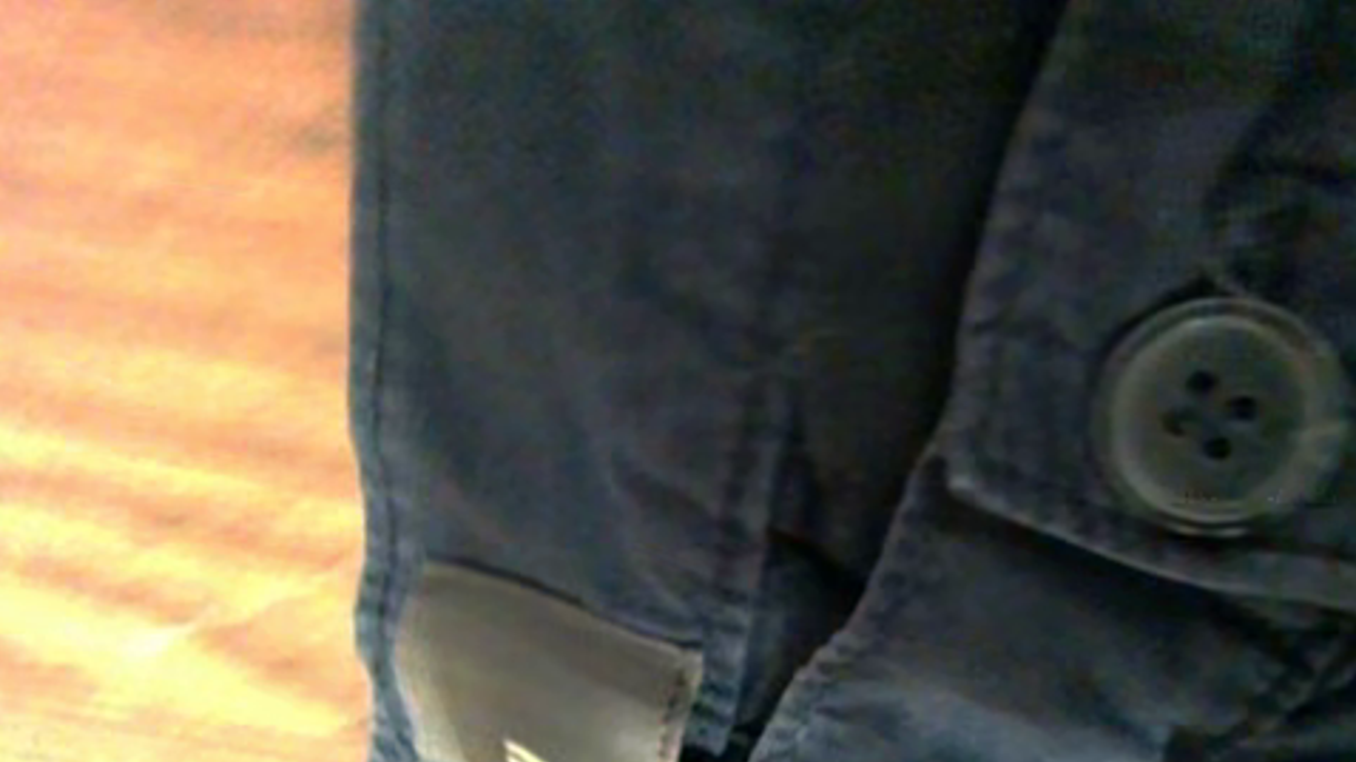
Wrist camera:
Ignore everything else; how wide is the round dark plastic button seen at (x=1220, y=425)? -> 2.1 cm
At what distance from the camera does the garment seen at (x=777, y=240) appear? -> 7.9 cm
